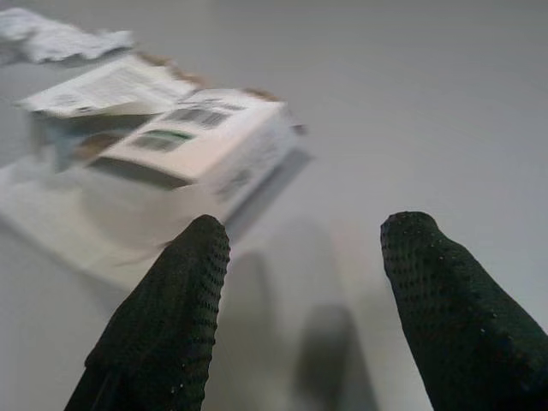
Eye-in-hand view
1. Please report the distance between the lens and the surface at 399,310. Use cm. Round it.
10
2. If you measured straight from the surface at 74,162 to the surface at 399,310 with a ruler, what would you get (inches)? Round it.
6
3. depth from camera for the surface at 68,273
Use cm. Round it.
13
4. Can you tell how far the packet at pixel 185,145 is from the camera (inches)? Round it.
5
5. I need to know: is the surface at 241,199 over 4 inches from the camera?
Yes.
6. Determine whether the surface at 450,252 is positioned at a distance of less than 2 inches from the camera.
No.
